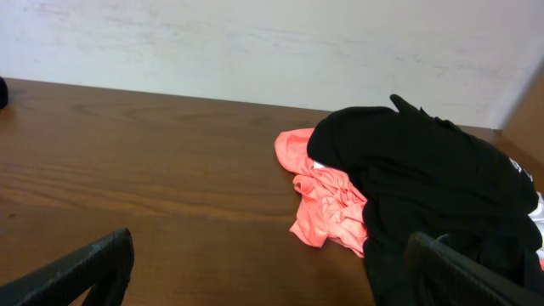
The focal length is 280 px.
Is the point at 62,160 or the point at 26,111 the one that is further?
the point at 26,111

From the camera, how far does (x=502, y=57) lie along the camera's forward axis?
21.99 inches

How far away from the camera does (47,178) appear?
0.341 m

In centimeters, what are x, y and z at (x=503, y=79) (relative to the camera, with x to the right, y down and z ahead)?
(50.0, -15.4, 58.3)

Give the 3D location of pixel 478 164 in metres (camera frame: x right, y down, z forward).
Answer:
(0.245, 0.015, 0.321)

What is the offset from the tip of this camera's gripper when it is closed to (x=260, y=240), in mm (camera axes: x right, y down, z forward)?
(-9, 63, 206)

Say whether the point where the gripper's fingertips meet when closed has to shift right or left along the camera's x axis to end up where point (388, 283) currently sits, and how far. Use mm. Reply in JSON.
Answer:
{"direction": "right", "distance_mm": 111}

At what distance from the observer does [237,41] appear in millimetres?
546

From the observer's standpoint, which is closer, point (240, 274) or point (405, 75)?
point (240, 274)

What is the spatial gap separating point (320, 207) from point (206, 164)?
18.0cm

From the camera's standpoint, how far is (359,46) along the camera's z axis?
54.9cm

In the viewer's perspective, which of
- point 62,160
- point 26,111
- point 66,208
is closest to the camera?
point 66,208

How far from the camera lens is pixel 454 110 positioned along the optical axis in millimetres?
622

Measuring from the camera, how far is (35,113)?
46.8cm

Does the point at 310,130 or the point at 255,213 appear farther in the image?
the point at 310,130

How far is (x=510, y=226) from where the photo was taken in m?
0.299

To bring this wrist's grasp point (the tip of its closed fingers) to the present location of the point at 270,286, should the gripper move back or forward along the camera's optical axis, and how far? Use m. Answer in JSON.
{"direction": "forward", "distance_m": 0.163}

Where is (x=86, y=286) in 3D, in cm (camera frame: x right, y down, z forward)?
(-4.8, 3.6, 7.2)

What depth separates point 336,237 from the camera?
295 millimetres

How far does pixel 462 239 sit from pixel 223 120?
40.9cm

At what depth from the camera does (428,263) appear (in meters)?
0.082

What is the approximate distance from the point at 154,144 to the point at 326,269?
1.022 ft

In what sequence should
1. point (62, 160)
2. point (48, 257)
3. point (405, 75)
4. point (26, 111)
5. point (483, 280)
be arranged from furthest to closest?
1. point (405, 75)
2. point (26, 111)
3. point (62, 160)
4. point (48, 257)
5. point (483, 280)

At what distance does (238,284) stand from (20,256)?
20.3 centimetres

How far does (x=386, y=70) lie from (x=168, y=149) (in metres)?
0.458

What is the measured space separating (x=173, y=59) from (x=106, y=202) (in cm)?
34.9

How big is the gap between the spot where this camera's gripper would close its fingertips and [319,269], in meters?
0.208
